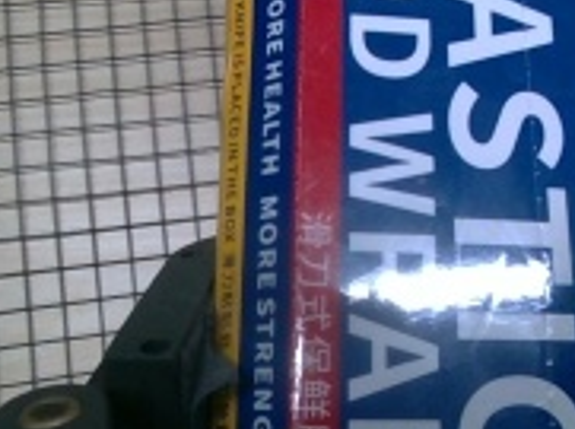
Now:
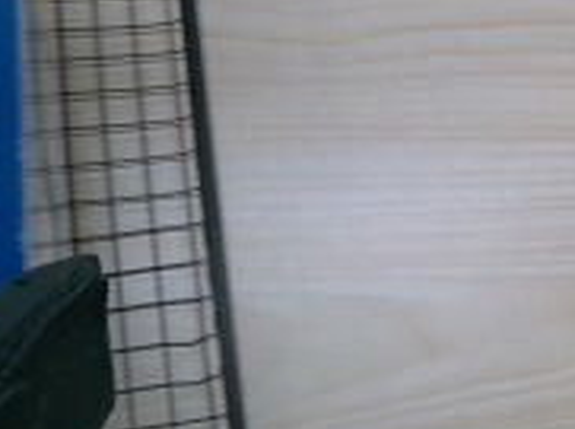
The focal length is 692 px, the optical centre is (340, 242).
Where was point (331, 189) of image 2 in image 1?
hidden
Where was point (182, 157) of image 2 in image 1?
hidden
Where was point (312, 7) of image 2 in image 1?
out of view
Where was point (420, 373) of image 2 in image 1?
hidden
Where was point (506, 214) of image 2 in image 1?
out of view
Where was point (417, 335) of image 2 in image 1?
hidden
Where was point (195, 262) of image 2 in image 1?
hidden
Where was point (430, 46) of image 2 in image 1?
out of view
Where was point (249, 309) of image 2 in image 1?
hidden
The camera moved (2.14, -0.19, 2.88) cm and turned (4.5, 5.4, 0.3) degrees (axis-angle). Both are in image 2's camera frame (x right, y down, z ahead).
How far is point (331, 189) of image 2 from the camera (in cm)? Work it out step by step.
Same point in image 1: hidden, so can't triangulate
Estimated depth ≈ 25.6 cm
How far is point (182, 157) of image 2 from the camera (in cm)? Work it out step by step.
Same point in image 1: hidden, so can't triangulate
Estimated depth ≈ 24.8 cm
